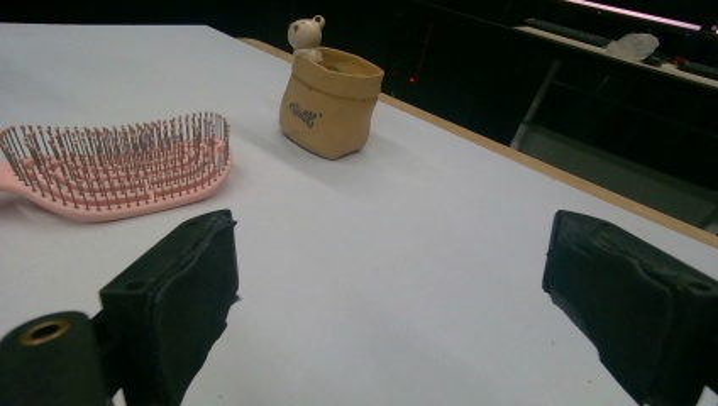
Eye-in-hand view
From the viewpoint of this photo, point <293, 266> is 21.1 cm away.
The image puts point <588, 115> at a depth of 156.1 cm.
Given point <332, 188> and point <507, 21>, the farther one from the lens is point <507, 21>.
